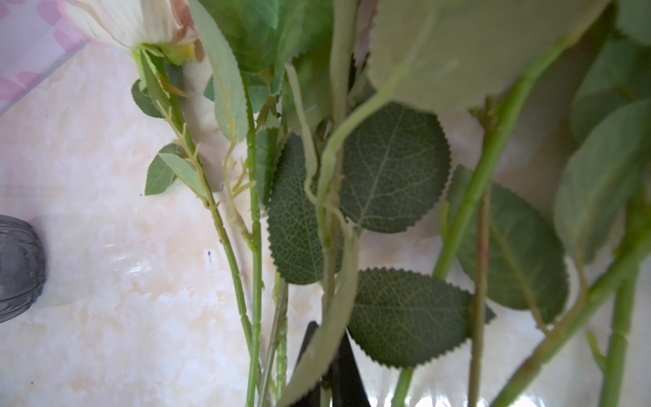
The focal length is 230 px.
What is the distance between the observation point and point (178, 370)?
176 millimetres

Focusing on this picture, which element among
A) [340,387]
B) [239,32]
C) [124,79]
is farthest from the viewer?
[124,79]

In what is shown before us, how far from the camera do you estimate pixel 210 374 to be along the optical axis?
16.6 centimetres

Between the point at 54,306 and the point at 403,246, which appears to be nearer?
the point at 403,246

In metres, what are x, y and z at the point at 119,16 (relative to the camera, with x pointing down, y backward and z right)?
(-0.104, -0.133, -0.119)

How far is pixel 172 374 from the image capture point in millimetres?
178

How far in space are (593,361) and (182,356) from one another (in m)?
0.241

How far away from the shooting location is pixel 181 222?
17.6 cm

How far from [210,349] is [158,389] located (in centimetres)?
6.7

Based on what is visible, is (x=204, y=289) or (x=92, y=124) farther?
(x=92, y=124)

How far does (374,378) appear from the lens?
0.127 m

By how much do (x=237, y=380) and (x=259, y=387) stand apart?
2.3 cm

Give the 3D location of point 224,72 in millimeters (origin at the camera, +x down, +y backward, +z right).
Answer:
(-52, -95, -41)

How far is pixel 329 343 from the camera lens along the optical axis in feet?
0.224

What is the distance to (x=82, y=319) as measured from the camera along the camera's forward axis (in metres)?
0.217

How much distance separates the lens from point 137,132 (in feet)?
0.636

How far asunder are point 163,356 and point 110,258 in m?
0.096

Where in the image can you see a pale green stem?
(329, 282)
